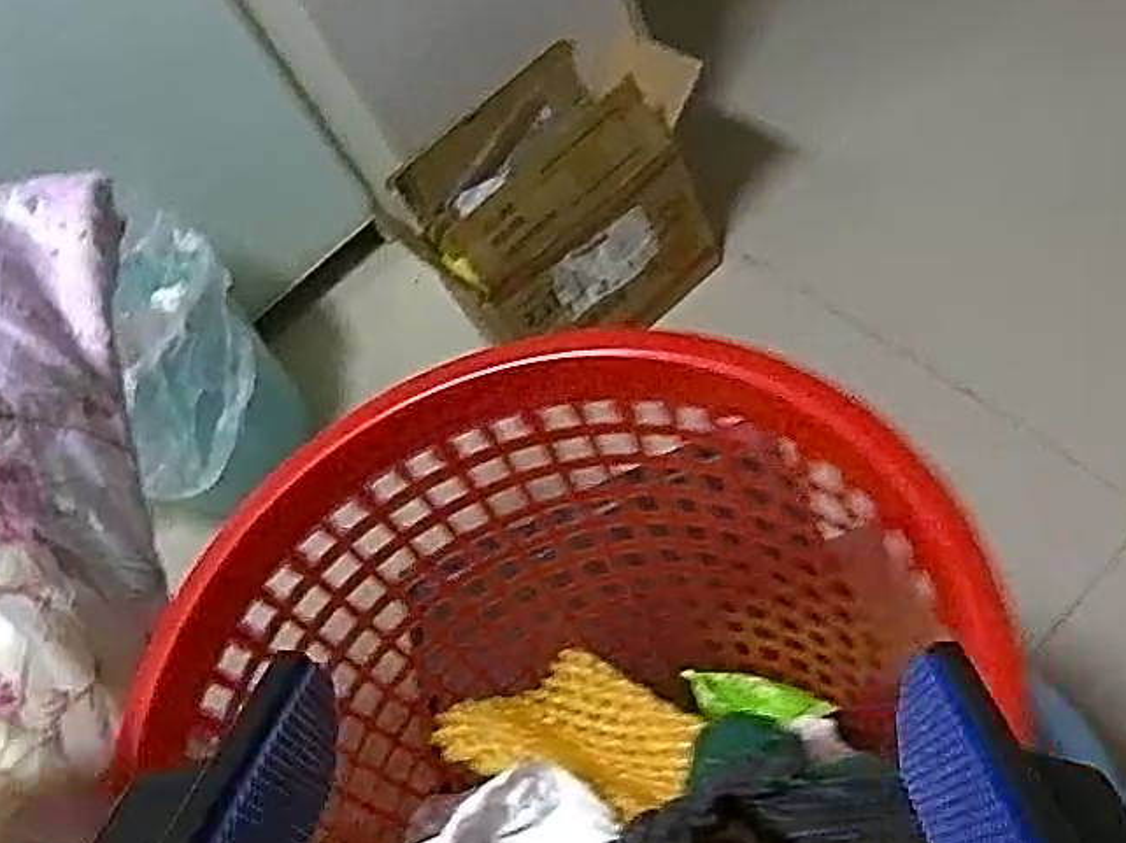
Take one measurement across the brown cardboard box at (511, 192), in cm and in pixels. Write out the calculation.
True size ≈ 30.2 cm
Edges: (403, 205), (688, 172)
Size in the image = √((688 − 403)² + (205 − 172)²) = 287 px
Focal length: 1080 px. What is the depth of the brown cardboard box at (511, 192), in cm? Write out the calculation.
Distance from the camera = focal length × true size / size in the image = 1080 × 30.2 / 287 = 113.6 cm
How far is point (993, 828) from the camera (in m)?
0.086
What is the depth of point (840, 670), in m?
0.308
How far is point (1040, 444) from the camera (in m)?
0.938
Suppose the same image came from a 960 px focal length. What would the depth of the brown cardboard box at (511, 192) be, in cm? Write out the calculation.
Distance from the camera = focal length × true size / size in the image = 960 × 30.2 / 287 = 101.0 cm
